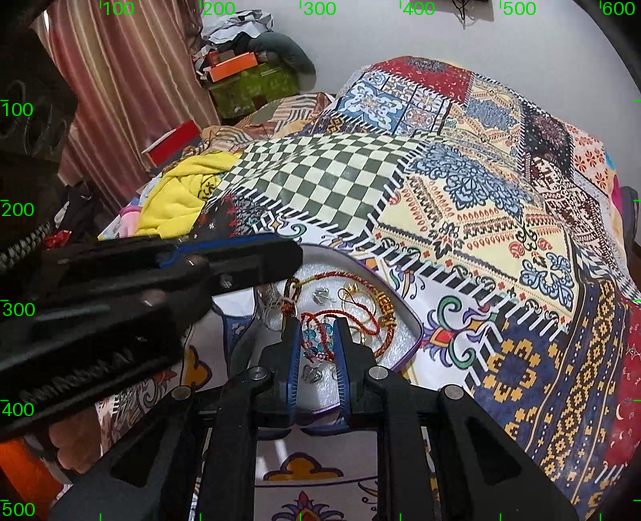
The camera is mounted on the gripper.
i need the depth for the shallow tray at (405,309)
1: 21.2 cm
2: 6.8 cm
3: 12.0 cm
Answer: 3: 12.0 cm
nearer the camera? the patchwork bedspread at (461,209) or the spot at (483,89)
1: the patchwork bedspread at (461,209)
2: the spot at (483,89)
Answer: 1: the patchwork bedspread at (461,209)
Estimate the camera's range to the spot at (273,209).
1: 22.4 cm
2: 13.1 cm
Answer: 1: 22.4 cm
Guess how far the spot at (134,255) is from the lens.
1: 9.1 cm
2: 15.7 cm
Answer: 1: 9.1 cm
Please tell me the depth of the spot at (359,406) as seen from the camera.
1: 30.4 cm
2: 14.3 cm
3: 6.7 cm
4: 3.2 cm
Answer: 3: 6.7 cm
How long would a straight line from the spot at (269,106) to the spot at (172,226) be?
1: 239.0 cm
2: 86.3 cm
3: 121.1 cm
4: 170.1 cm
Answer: 2: 86.3 cm
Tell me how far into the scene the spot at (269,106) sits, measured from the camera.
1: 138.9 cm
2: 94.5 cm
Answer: 2: 94.5 cm
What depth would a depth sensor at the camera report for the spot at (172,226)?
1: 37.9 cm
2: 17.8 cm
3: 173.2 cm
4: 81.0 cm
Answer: 1: 37.9 cm
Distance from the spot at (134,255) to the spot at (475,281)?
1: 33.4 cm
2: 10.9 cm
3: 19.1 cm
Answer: 3: 19.1 cm
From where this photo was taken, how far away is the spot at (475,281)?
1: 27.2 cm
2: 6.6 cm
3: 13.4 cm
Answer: 3: 13.4 cm
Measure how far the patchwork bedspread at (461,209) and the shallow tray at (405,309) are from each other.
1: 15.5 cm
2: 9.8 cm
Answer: 2: 9.8 cm
